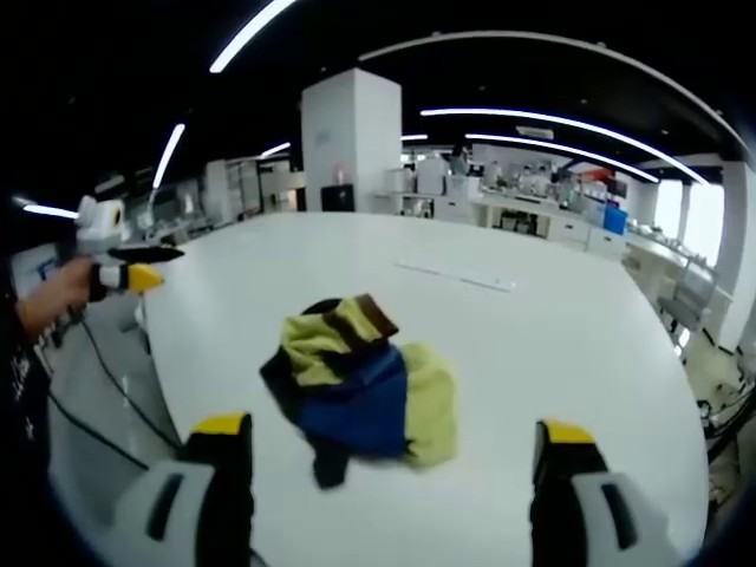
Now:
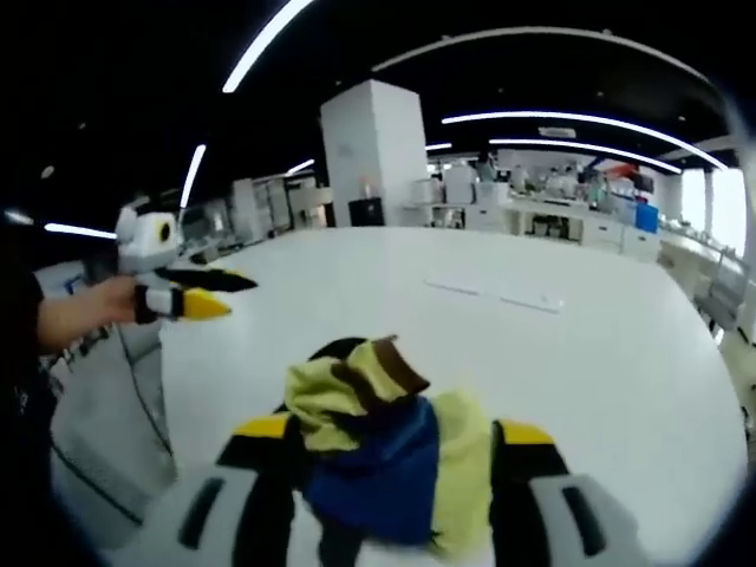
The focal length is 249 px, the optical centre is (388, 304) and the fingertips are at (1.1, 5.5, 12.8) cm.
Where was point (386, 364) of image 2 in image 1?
[366, 311]
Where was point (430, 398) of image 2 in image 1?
[398, 346]
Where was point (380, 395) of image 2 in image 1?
[362, 335]
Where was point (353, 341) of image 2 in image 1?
[335, 300]
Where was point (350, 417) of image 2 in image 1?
[337, 355]
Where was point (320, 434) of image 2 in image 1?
[311, 371]
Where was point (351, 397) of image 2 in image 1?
[337, 340]
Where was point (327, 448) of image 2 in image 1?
[317, 382]
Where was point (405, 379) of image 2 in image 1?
[380, 324]
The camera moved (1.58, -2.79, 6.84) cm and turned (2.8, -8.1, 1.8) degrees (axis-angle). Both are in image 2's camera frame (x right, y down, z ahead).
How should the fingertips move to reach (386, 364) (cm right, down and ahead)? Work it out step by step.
Match in image 1: (366, 311)
Lens distortion: small
Corrected for the turn = (366, 311) rotated by (-2.8, 8.1, -1.8) degrees = (402, 323)
Shift in y = 323 − 364 = -41 px
Pixels from centre = 323 − 304 = 19 px
Depth = (focal length × move down − pixels from centre × move ahead) / shift = (249 × (-2.79) − 19 × 6.84) / (-41) = (-694.71 − 129.96) / (-41) = -824.67 / (-41) = 20.1 cm
Right of the camera ≈ -0.2 cm
Down from the camera ≈ 5.0 cm
Offset = (right, down, depth) − fingertips = (-0.2, 5.0, 20.1) − (1.1, 5.5, 12.8) = (-1.3, -0.5, 7.3) cm
If I closed now, would that point be between the fingertips? no
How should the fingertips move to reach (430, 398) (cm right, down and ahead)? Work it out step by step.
Match in image 1: (398, 346)
Lens distortion: too large to triangulate
Estimated depth ≈ 25.1 cm
Right of the camera ≈ 4.5 cm
Down from the camera ≈ 10.2 cm
Offset = (right, down, depth) − fingertips = (4.5, 10.2, 25.1) − (1.1, 5.5, 12.8) = (3.4, 4.7, 12.3) cm
If I closed now, would that point be between the fingertips? no
